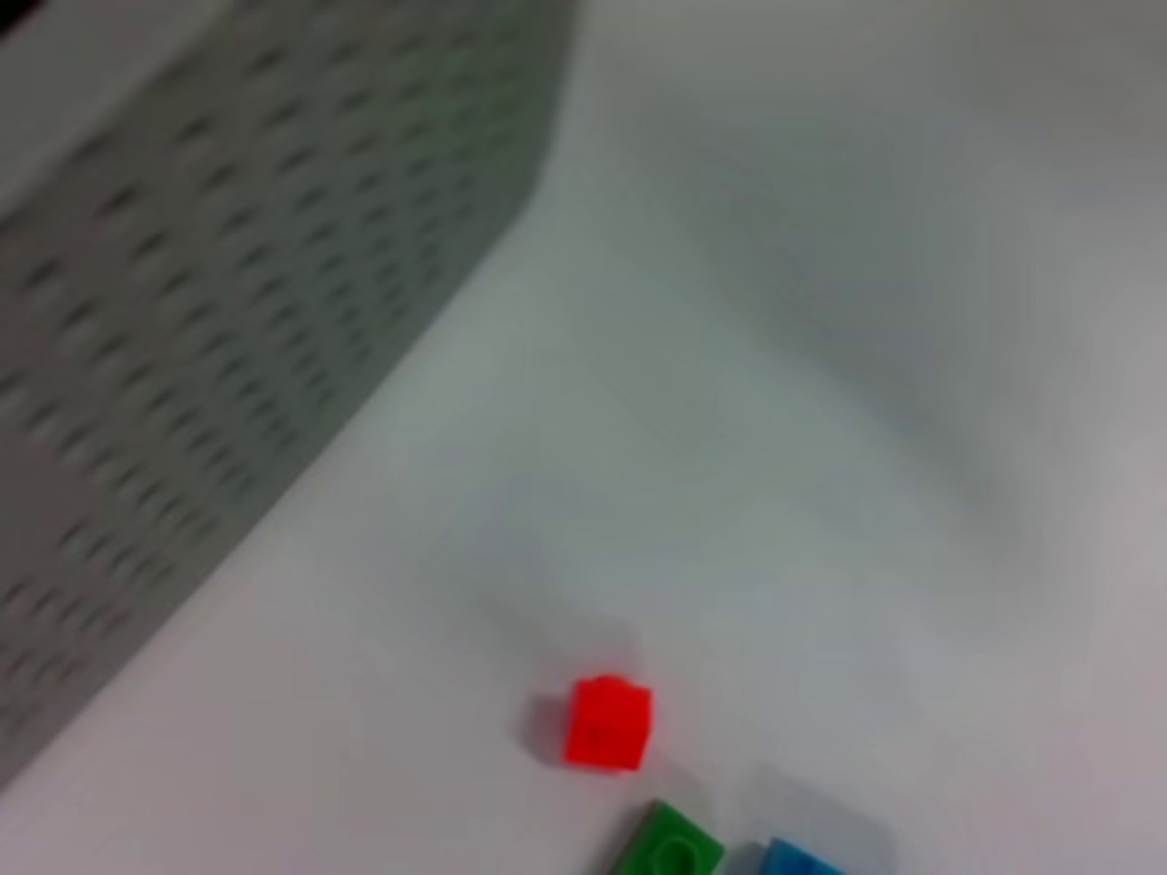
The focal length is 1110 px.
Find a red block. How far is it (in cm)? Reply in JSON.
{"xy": [609, 728], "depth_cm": 21.7}
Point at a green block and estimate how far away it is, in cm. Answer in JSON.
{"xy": [670, 846], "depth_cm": 21.8}
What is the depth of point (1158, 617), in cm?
24.5
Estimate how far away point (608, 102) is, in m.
0.26
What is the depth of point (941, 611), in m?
0.24
